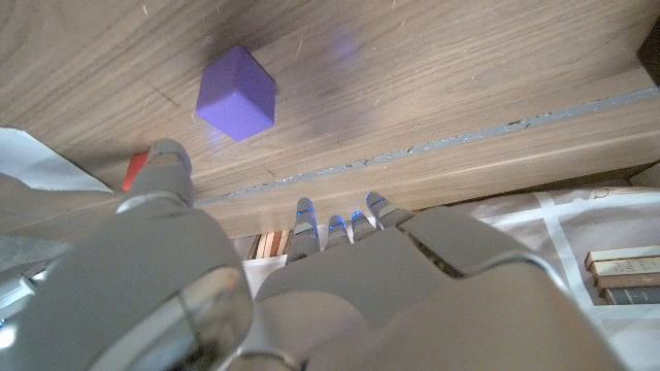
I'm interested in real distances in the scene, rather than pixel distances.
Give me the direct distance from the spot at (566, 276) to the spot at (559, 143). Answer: 213mm
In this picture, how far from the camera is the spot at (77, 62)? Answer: 171mm
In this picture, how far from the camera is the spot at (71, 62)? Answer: 171mm
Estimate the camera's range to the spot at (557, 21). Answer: 158mm
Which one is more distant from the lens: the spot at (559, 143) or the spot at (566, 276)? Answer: The spot at (566, 276)
